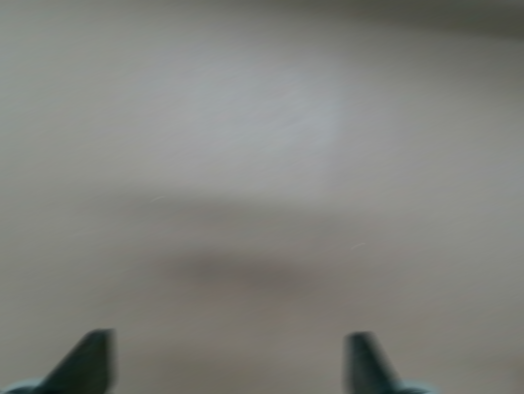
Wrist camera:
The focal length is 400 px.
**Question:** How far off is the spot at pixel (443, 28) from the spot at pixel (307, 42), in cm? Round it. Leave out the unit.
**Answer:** 18

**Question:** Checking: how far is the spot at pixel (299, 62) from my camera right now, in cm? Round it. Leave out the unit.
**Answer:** 51

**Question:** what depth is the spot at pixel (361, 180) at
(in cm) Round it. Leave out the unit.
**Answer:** 53

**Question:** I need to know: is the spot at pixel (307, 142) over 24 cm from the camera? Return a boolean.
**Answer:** True

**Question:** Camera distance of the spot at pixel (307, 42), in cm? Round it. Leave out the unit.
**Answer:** 51

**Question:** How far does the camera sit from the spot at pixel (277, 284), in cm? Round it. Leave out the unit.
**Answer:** 54

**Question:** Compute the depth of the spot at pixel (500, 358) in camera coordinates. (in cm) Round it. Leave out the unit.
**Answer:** 57

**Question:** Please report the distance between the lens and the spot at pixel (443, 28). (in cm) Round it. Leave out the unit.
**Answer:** 51

